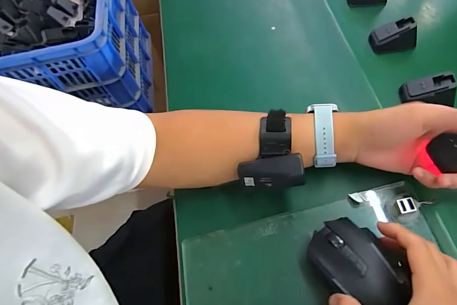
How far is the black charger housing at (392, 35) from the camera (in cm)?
47.1
